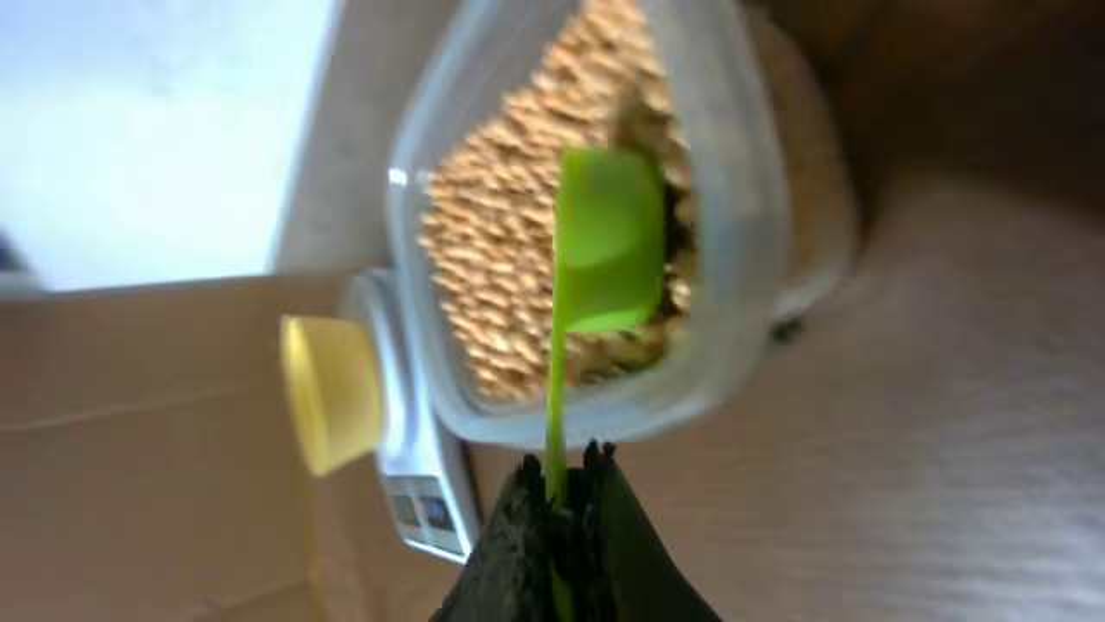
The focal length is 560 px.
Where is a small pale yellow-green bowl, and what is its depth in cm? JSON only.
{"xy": [328, 348], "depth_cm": 37.3}
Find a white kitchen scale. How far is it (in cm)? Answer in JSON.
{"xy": [420, 456], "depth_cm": 39.2}
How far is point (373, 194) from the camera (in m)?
0.48
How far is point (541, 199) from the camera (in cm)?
17.2
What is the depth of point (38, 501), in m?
0.89
